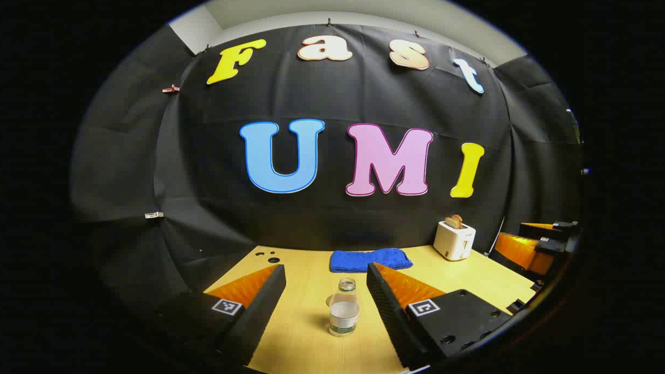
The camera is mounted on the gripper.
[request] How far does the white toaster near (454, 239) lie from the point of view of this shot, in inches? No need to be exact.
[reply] About 21 inches
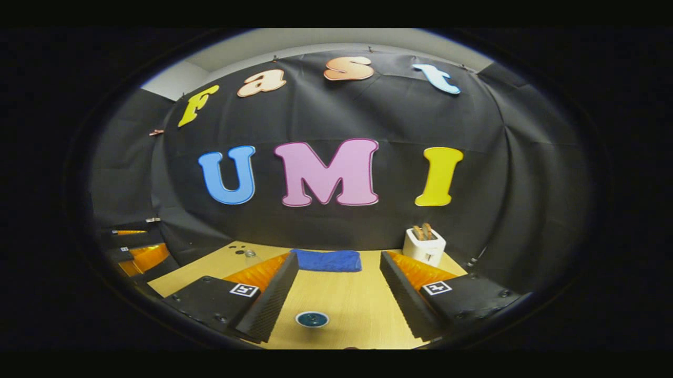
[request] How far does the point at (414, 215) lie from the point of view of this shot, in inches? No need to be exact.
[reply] About 27 inches
